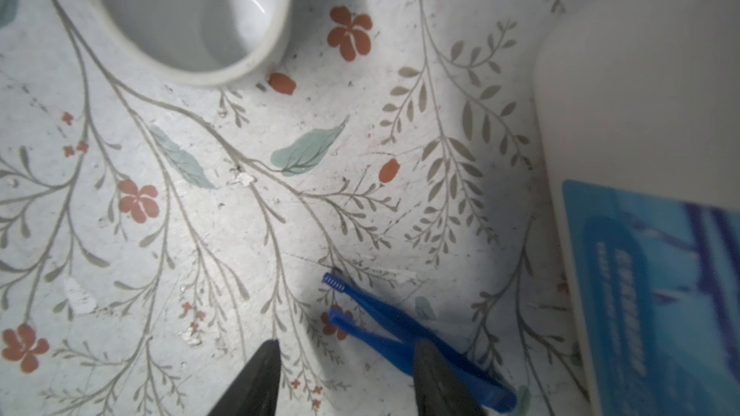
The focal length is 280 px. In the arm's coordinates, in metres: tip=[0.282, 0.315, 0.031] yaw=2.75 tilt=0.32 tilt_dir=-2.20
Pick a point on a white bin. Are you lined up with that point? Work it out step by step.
White bin: at (650, 88)
Where the gripper would land: (341, 319)
Error right in the picture ~ 0.065 m
Error up in the picture ~ 0.078 m
Picture right, in the arm's axes = (cos(yaw), sin(yaw)) = (cos(2.75), sin(2.75)) = (-0.924, 0.382)
Picture up, in the arm's axes = (-sin(yaw), cos(yaw)) = (-0.382, -0.924)
Move = error right * picture right + error up * picture up = 0.065 * (-0.924, 0.382) + 0.078 * (-0.382, -0.924) = (-0.090, -0.047) m
Goal = tip + move = (0.282, 0.315) + (-0.090, -0.047) = (0.192, 0.268) m
Distance to move = sqrt((-0.090)**2 + (-0.047)**2) = 0.102 m
Lined up (within 0.02 m)? 0.102 >= 0.02, so no
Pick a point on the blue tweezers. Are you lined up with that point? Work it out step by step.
Blue tweezers: at (406, 325)
Where the gripper would land: (341, 319)
Error right in the picture ~ 0.027 m
Error up in the picture ~ -0.002 m
Picture right, in the arm's axes = (cos(yaw), sin(yaw)) = (cos(2.75), sin(2.75)) = (-0.924, 0.382)
Picture up, in the arm's axes = (-sin(yaw), cos(yaw)) = (-0.382, -0.924)
Move = error right * picture right + error up * picture up = 0.027 * (-0.924, 0.382) + (-0.002) * (-0.382, -0.924) = (-0.024, 0.012) m
Goal = tip + move = (0.282, 0.315) + (-0.024, 0.012) = (0.258, 0.327) m
Distance to move = sqrt((-0.024)**2 + 0.012**2) = 0.027 m
Lined up (within 0.02 m)? 0.027 >= 0.02, so no
